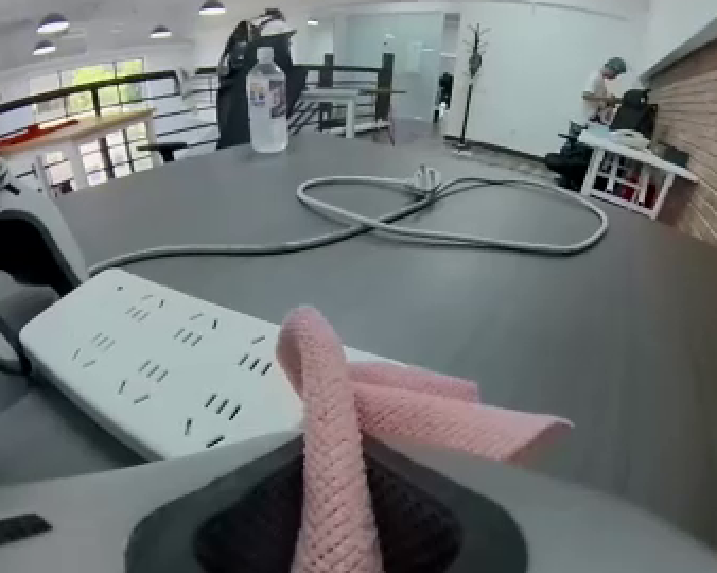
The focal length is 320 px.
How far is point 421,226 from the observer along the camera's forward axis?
1.137 feet

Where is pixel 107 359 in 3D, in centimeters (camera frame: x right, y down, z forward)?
(-12.7, 3.9, 13.3)

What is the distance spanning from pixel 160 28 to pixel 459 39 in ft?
15.71

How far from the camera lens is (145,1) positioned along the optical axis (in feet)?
10.64

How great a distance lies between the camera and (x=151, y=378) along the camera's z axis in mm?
128

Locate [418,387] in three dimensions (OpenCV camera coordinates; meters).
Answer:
(0.026, 0.044, 0.134)

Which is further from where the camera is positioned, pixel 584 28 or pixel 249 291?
pixel 584 28

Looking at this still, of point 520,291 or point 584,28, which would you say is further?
point 584,28

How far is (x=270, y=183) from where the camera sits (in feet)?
1.47

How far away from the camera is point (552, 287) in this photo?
0.859ft

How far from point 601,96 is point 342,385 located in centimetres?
454.9

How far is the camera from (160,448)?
4.07 inches

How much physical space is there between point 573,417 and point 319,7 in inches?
256.16

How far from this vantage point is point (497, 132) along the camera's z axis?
452.1 cm

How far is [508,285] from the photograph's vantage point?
0.26 metres

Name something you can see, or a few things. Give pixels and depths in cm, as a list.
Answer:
- pink cloth (327,535): 6.6 cm

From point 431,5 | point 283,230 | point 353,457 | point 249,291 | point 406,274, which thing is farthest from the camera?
point 431,5

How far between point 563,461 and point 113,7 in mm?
6480
